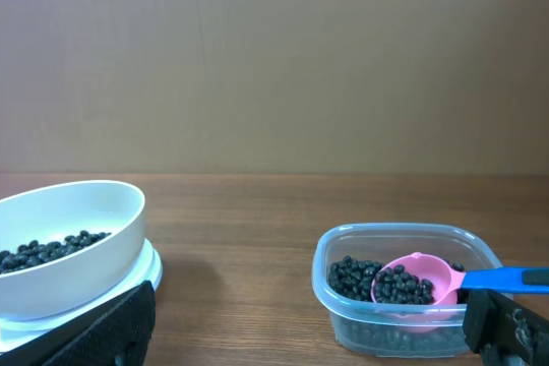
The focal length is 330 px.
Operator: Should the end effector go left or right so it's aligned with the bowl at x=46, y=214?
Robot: left
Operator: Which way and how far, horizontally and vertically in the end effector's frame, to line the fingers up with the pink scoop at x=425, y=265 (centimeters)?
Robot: right by 10.7, down by 13.6
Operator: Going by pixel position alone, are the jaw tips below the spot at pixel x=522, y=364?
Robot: no
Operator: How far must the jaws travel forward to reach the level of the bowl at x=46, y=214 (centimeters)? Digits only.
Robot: 24.3
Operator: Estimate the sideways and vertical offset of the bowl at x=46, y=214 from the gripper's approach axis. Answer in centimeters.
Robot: left by 30.1, down by 11.2
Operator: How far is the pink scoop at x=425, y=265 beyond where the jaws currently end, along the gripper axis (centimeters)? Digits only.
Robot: 18.7
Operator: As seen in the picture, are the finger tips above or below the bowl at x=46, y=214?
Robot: below
